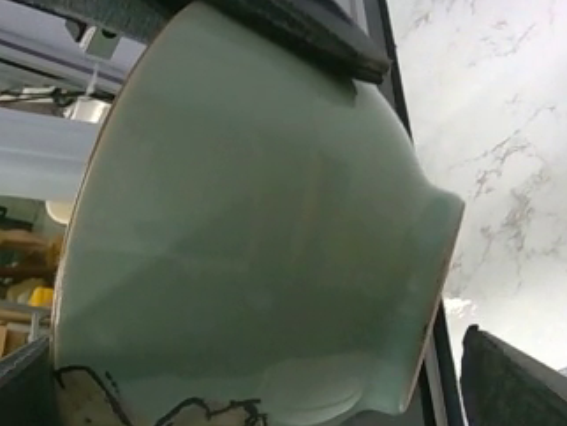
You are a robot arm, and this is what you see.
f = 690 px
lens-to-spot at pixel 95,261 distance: 0.12 metres
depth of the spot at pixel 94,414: 0.13 metres
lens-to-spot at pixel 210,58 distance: 0.13 metres
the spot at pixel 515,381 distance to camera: 0.12 metres
